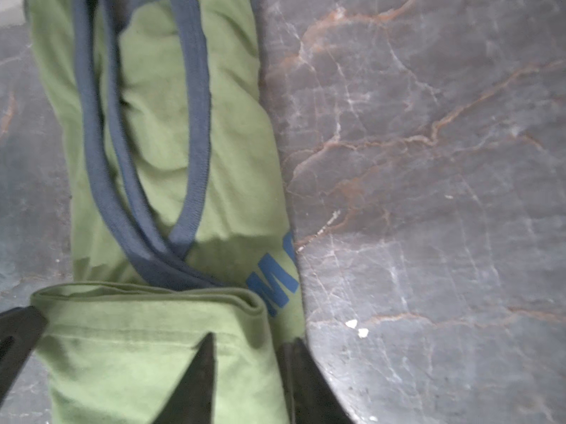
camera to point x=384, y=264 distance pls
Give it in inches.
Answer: Around 5.4 in
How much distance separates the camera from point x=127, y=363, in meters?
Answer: Around 0.136 m
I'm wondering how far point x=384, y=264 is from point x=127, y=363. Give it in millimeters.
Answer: Around 161 mm
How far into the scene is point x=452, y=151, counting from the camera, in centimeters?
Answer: Around 13.1 cm
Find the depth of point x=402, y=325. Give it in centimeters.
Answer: Around 13.7 cm
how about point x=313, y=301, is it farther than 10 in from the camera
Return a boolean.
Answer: False
